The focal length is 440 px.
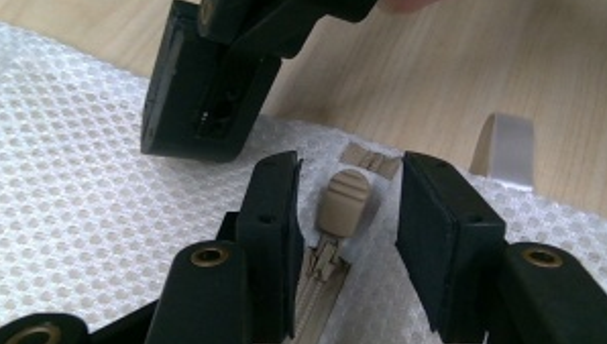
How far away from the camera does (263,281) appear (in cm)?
7.4

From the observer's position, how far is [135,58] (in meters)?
0.147

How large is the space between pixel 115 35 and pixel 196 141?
67 millimetres

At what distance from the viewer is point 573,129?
13.1 centimetres

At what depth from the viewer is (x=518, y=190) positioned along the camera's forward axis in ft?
0.370

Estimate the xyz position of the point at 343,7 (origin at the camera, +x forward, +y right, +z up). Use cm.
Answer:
(7.1, 0.6, 2.6)

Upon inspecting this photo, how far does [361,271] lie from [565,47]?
0.102m

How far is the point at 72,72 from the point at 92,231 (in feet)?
0.180

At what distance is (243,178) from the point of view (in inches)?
5.00

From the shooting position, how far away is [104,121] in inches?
5.39

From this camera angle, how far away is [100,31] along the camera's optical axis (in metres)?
0.152

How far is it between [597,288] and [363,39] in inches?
4.29

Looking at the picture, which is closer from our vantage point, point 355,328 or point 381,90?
point 355,328

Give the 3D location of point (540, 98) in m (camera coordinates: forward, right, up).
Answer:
(0.136, 0.074, 0.023)

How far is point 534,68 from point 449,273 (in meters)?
0.099

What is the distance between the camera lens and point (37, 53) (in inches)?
5.79

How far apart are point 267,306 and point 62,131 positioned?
9.7cm

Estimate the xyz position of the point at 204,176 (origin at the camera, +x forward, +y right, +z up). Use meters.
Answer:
(0.128, -0.028, -0.001)

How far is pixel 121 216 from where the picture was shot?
12.4 cm

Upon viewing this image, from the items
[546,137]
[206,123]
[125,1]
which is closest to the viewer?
[206,123]

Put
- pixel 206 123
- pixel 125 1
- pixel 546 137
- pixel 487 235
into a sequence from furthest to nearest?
pixel 125 1 > pixel 546 137 > pixel 206 123 > pixel 487 235

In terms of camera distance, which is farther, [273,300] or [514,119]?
[514,119]

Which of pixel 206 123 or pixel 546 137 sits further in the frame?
pixel 546 137
